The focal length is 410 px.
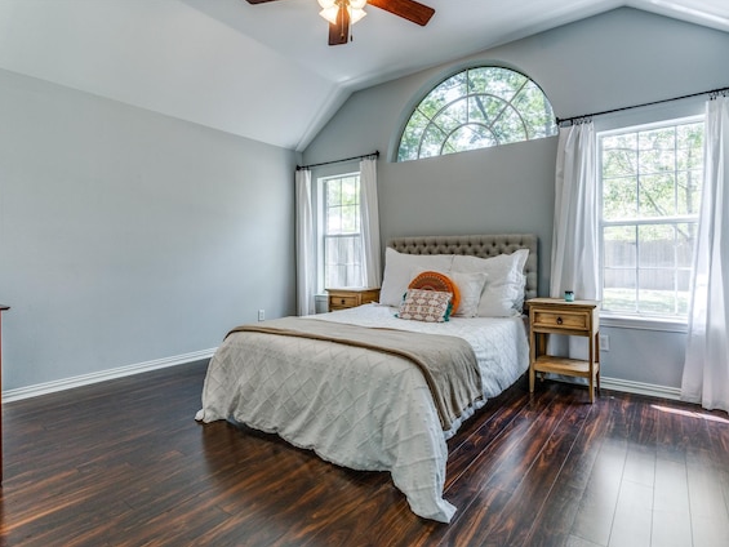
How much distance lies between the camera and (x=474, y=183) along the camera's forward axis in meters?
4.08

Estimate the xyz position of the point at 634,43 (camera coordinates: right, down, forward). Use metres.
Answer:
(2.17, -1.85, 3.23)

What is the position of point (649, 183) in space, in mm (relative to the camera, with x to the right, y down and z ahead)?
(2313, -727, 3254)

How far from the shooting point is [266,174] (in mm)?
5273

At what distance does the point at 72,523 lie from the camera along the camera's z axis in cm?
175

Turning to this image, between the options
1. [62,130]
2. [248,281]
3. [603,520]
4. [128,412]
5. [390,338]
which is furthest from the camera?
[248,281]

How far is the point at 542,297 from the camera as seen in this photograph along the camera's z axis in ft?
12.1

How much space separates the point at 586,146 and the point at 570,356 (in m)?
1.79

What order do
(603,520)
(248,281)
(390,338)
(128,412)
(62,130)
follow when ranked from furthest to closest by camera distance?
(248,281)
(62,130)
(128,412)
(390,338)
(603,520)

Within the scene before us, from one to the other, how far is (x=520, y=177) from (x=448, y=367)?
2337 millimetres

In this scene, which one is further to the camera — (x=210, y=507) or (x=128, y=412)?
(x=128, y=412)

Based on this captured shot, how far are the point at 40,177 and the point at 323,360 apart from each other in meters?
2.97

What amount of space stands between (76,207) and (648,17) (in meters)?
4.99

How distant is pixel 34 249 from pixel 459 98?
412 centimetres

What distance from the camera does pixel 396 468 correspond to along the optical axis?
1911 mm

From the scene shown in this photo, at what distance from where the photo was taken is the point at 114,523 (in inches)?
68.8

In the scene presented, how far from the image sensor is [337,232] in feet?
17.8

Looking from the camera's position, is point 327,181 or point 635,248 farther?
point 327,181

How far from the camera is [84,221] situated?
12.2 ft

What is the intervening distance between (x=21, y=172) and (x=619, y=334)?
16.4ft

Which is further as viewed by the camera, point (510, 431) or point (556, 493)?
point (510, 431)

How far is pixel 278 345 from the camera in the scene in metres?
2.56

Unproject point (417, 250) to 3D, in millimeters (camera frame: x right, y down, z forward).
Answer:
(567, -241, 4362)
